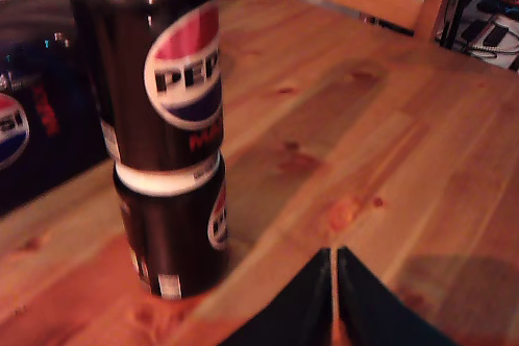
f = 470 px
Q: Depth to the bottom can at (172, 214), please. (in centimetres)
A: 27 centimetres.
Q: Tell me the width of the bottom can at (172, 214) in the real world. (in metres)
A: 0.06 metres.
